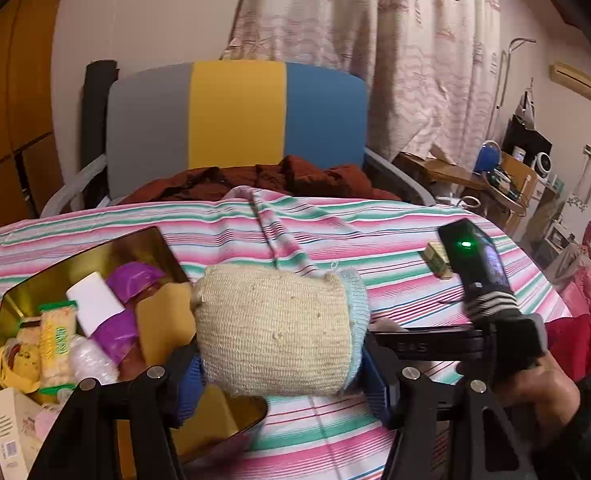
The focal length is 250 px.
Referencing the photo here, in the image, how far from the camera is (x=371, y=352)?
88 millimetres

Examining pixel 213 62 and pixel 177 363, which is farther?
pixel 213 62

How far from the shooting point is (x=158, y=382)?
0.064 m

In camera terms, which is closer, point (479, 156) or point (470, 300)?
point (470, 300)

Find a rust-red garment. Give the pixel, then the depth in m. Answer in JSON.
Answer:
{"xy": [271, 180], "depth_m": 0.799}

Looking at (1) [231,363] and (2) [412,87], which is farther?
(2) [412,87]

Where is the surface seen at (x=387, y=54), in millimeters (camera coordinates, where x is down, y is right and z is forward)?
(-855, 429, 846)

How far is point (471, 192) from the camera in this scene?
111.6 centimetres

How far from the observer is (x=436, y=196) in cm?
108.7

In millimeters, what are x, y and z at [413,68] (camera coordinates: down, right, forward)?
(-828, 574, 880)

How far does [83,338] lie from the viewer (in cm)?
15.4

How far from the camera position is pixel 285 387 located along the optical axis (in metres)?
0.083

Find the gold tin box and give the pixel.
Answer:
(17,293)

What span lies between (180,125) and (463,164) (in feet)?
5.600

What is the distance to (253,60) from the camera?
81.4 centimetres

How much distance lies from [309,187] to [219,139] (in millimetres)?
450

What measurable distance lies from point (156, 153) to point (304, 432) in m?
1.004

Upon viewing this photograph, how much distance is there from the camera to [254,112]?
867 mm

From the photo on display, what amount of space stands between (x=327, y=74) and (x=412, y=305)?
994 millimetres

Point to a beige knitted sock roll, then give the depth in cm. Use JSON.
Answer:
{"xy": [276, 330], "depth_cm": 8.7}
